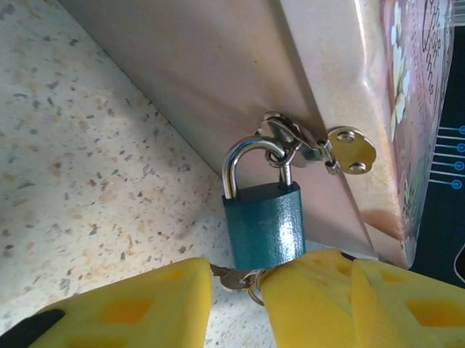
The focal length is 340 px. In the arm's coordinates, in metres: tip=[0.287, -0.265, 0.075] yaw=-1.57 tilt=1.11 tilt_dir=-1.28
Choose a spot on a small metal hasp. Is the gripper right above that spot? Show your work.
Small metal hasp: at (337, 151)
Spot straight below the gripper: (123, 227)
Error right in the picture ≈ 0.018 m
Error up in the picture ≈ 0.033 m
Picture right, in the arm's axes = (cos(yaw), sin(yaw)) = (cos(-1.57), sin(-1.57)) = (0.001, -1.000)
Picture up, in the arm's axes = (-sin(yaw), cos(yaw)) = (1.000, 0.001)
Move = error right × picture right + error up × picture up = 0.018 × (0.001, -1.000) + 0.033 × (1.000, 0.001) = (0.033, -0.018) m
New position = tip + move = (0.287, -0.265) + (0.033, -0.018) = (0.320, -0.283) m
Length of the move = √(0.033² + (-0.018)²) = 0.038 m
Lined up (within 0.02 m)? 0.038 ≥ 0.02, so no
